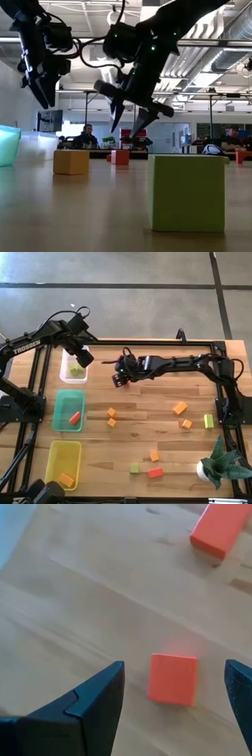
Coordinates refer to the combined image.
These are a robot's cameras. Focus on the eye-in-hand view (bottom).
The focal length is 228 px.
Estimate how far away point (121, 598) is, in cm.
19.3
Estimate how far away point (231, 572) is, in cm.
17.8
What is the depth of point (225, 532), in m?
0.168
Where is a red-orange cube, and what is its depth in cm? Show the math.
Location: (173, 678)
Edges: (148, 677), (196, 681)
Apparent span = √((196 − 148)² + (681 − 677)²) = 48 px
Real span ≈ 3.1 cm
Distance = focal length × real span ÷ apparent span = 228 × 3.1 ÷ 48 = 14.7 cm
